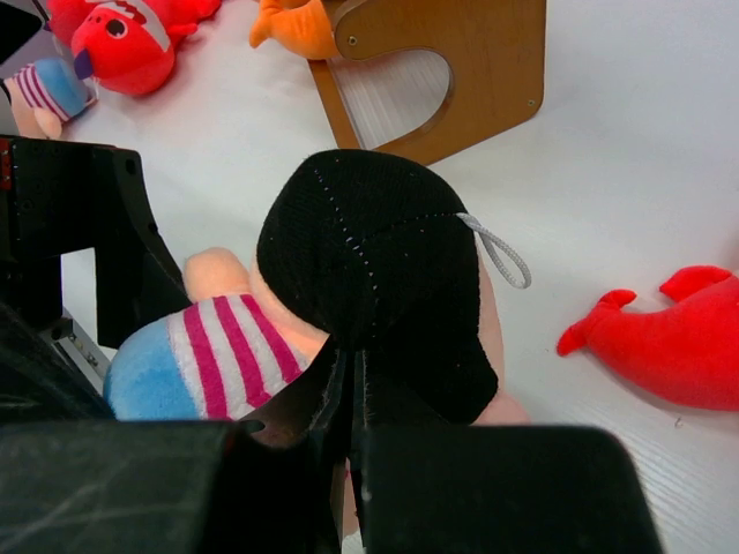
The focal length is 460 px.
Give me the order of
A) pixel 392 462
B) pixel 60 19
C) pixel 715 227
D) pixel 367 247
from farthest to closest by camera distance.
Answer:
pixel 60 19
pixel 715 227
pixel 367 247
pixel 392 462

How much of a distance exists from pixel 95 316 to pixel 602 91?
559mm

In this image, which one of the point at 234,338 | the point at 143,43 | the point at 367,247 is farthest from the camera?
the point at 143,43

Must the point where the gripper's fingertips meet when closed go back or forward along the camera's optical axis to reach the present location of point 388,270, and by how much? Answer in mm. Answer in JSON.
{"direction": "back", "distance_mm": 21}

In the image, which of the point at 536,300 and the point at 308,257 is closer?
the point at 308,257

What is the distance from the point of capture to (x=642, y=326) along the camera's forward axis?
0.291 m

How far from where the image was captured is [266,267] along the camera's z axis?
158mm

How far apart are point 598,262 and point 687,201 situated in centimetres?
8.4

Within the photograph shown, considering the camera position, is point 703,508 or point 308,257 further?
point 703,508

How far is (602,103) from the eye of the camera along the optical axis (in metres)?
0.409

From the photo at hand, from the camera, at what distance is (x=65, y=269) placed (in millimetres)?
539

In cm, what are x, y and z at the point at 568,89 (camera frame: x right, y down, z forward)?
(18.5, -18.0, 42.6)

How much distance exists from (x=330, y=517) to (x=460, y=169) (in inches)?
15.59

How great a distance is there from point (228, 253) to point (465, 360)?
0.108m

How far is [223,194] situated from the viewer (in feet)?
1.666

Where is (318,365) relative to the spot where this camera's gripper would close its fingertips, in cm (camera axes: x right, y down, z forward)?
(-0.7, 0.1, -4.2)

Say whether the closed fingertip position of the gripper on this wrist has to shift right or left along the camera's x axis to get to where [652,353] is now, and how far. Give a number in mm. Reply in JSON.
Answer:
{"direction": "right", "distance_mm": 179}

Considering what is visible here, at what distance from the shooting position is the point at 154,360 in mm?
143

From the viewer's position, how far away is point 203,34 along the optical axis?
655 mm

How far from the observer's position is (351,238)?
0.130 metres

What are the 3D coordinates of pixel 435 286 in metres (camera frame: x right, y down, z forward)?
(0.019, 0.002, 0.137)

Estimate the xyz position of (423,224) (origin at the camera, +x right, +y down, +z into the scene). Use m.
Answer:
(0.015, -0.017, 0.138)

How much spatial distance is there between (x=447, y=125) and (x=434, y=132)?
0.012 m

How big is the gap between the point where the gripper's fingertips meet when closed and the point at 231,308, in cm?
4.6

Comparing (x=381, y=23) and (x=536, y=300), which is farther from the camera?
(x=536, y=300)

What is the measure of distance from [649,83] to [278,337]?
42.2cm

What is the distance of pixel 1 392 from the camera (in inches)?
5.99
